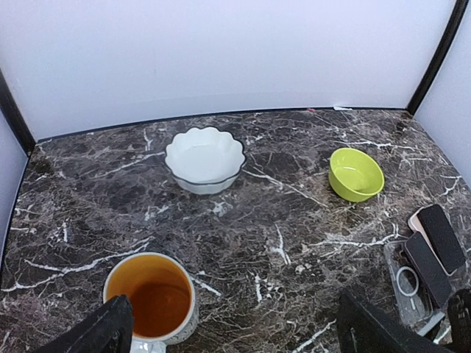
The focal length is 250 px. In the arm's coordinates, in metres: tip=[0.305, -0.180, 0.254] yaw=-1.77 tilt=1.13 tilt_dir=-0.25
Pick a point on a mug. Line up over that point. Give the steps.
Mug: pixel (157, 286)
Where the gripper would land: (214, 343)
Gap right in the image ≈ -0.075 m
Gap up in the image ≈ 0.069 m
Image right, in the arm's axes = (cos(yaw), sin(yaw)) = (cos(-1.77), sin(-1.77)) = (-0.198, -0.980)
Image up, in the arm's axes = (-sin(yaw), cos(yaw)) = (0.980, -0.198)
Move = gap right × image right + gap up × image up = -0.075 × (-0.198, -0.980) + 0.069 × (0.980, -0.198) = (0.082, 0.060) m
New position = tip + move = (0.305, -0.180) + (0.082, 0.060) = (0.387, -0.120) m
Distance to move = √(0.082² + 0.060²) = 0.102 m
Already lined up (within 0.02 m)? 0.102 ≥ 0.02, so no
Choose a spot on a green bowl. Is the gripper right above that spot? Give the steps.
Green bowl: pixel (355, 176)
Where the gripper would land: (214, 343)
Gap right in the image ≈ 0.271 m
Gap up in the image ≈ 0.282 m
Image right, in the arm's axes = (cos(yaw), sin(yaw)) = (cos(-1.77), sin(-1.77)) = (-0.198, -0.980)
Image up, in the arm's axes = (-sin(yaw), cos(yaw)) = (0.980, -0.198)
Move = gap right × image right + gap up × image up = 0.271 × (-0.198, -0.980) + 0.282 × (0.980, -0.198) = (0.223, -0.321) m
New position = tip + move = (0.305, -0.180) + (0.223, -0.321) = (0.528, -0.501) m
Distance to move = √(0.223² + (-0.321)²) = 0.391 m
Lined up (within 0.02 m)? 0.391 ≥ 0.02, so no
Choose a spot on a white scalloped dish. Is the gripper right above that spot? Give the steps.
White scalloped dish: pixel (204, 158)
Where the gripper would land: (214, 343)
Gap right in the image ≈ -0.026 m
Gap up in the image ≈ 0.312 m
Image right, in the arm's axes = (cos(yaw), sin(yaw)) = (cos(-1.77), sin(-1.77)) = (-0.198, -0.980)
Image up, in the arm's axes = (-sin(yaw), cos(yaw)) = (0.980, -0.198)
Move = gap right × image right + gap up × image up = -0.026 × (-0.198, -0.980) + 0.312 × (0.980, -0.198) = (0.311, -0.036) m
New position = tip + move = (0.305, -0.180) + (0.311, -0.036) = (0.616, -0.216) m
Distance to move = √(0.311² + (-0.036)²) = 0.313 m
Lined up (within 0.02 m)? 0.313 ≥ 0.02, so no
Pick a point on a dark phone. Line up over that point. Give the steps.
Dark phone: pixel (427, 266)
Where the gripper would land: (214, 343)
Gap right in the image ≈ 0.370 m
Gap up in the image ≈ 0.077 m
Image right, in the arm's axes = (cos(yaw), sin(yaw)) = (cos(-1.77), sin(-1.77)) = (-0.198, -0.980)
Image up, in the arm's axes = (-sin(yaw), cos(yaw)) = (0.980, -0.198)
Move = gap right × image right + gap up × image up = 0.370 × (-0.198, -0.980) + 0.077 × (0.980, -0.198) = (0.002, -0.378) m
New position = tip + move = (0.305, -0.180) + (0.002, -0.378) = (0.307, -0.558) m
Distance to move = √(0.002² + (-0.378)²) = 0.378 m
Already lined up (within 0.02 m)? 0.378 ≥ 0.02, so no
